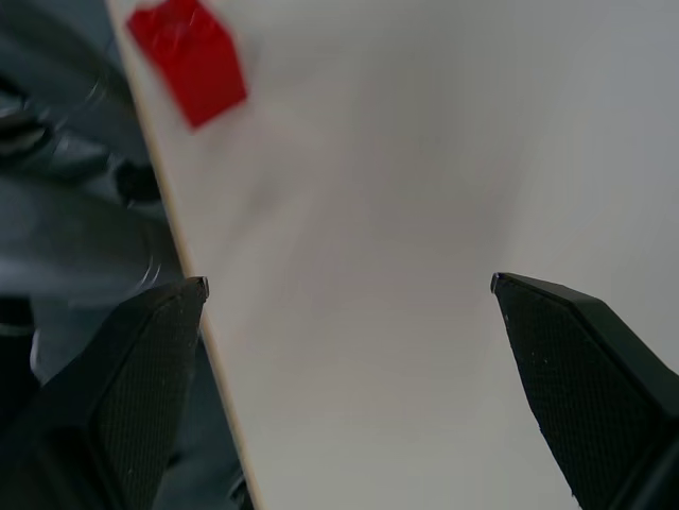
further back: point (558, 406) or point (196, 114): point (196, 114)
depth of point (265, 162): 19.4cm
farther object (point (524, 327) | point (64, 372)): point (524, 327)
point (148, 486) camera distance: 6.9cm
